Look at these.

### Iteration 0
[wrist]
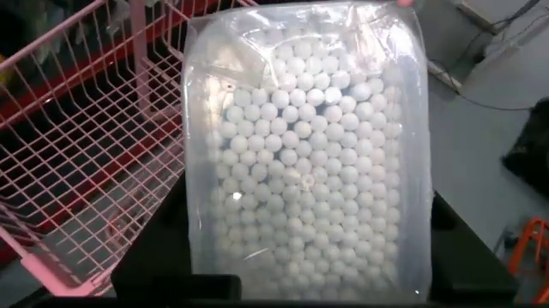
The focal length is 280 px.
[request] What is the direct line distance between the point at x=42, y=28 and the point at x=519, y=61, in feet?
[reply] approximately 7.2 ft

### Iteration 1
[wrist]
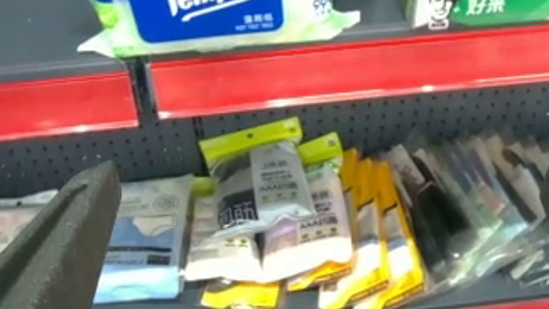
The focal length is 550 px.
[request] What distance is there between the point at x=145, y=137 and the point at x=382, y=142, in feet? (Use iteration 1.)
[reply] approximately 1.2 ft
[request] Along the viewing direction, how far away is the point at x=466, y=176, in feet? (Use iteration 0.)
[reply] approximately 4.2 ft
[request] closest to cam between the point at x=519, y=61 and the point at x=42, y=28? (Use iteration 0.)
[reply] the point at x=42, y=28
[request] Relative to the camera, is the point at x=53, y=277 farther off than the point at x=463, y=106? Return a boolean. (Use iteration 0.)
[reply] false
